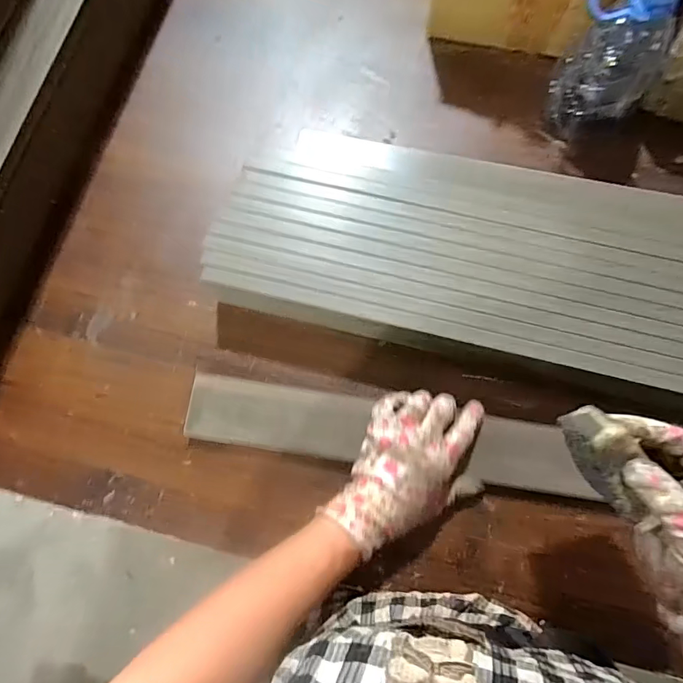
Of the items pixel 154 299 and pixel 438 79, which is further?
pixel 438 79

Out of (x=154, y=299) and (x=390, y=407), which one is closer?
(x=390, y=407)

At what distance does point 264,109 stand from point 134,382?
1.121 ft

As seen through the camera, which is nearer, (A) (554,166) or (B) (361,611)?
(B) (361,611)

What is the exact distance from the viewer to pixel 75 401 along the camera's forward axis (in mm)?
464

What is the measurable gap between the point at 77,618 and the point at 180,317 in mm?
1140

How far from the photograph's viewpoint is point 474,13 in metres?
0.516

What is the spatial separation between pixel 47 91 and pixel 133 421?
0.332m

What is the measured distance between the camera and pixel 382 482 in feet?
1.269

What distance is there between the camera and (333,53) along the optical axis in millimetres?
566

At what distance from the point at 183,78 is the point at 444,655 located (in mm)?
607

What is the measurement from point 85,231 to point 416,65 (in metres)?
0.426

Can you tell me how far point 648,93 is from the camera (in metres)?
0.504

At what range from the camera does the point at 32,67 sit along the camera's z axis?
1.488ft

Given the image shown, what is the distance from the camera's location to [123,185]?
527mm

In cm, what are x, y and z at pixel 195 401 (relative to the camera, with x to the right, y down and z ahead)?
(-14.7, 6.3, 44.6)

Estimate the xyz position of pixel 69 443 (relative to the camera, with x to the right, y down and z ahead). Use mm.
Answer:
(-279, 107, 451)

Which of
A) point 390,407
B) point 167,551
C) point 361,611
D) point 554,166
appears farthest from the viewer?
point 167,551

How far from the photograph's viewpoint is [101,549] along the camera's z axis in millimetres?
1166

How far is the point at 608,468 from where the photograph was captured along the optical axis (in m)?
0.284

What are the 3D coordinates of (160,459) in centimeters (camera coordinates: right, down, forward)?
(-18.4, 12.1, 44.6)

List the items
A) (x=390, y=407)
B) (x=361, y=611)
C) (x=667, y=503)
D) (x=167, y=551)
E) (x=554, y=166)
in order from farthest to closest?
(x=167, y=551), (x=554, y=166), (x=390, y=407), (x=361, y=611), (x=667, y=503)

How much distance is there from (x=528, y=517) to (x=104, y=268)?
0.511 meters
